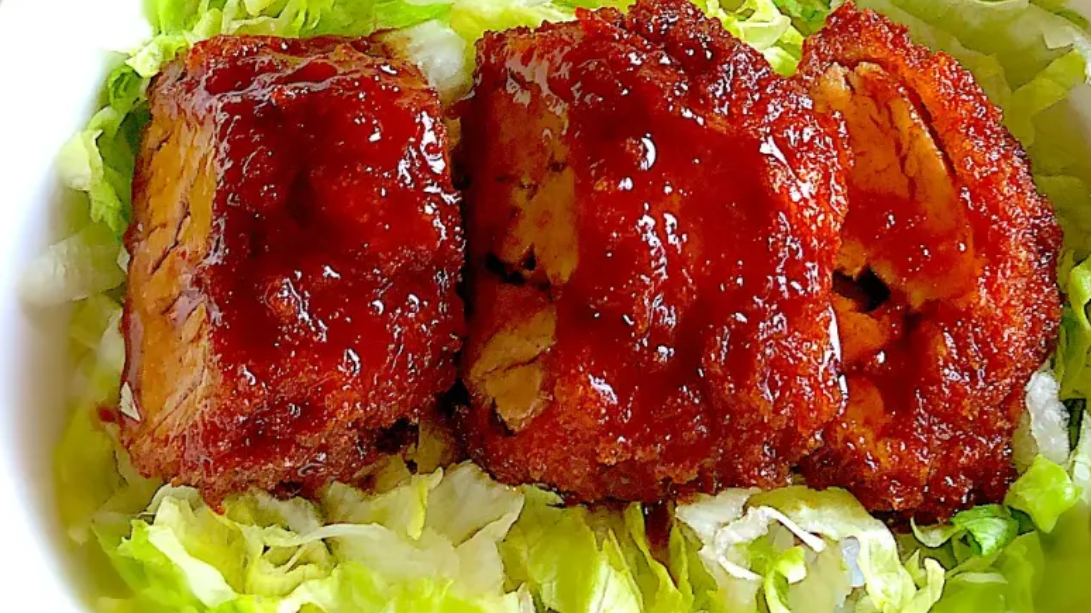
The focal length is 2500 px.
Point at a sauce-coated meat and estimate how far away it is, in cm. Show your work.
Pixel: (646, 258)
Endpoints: (632, 9), (661, 498)
Apparent span = √((661 − 632)² + (498 − 9)²) = 490 px
Actual span ≈ 5.5 cm
Distance from the camera = focal length × actual span ÷ apparent span = 2500 × 5.5 ÷ 490 = 28.1 cm
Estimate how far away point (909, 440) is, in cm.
28.7
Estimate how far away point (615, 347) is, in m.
0.277
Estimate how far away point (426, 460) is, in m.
0.295
